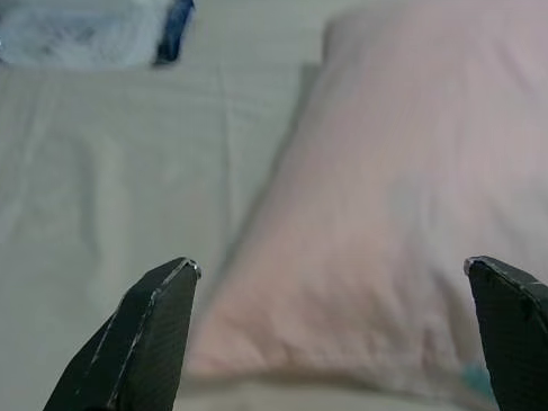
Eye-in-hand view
Looking at this photo, what's the depth of point [407, 121], in millimetres? Format: JSON
=> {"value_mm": 279}
Looking at this photo, what's the depth of point [547, 298], in millimetres? Format: JSON
=> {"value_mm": 79}
Looking at this photo, what's the depth of point [445, 137], in millimetres? Format: JSON
=> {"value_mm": 262}
Looking at this photo, what's the depth of point [377, 154], in millimetres? Format: JSON
=> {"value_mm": 269}
Looking at this photo, what's the depth of point [60, 405], in millimetres? Format: JSON
=> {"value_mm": 66}
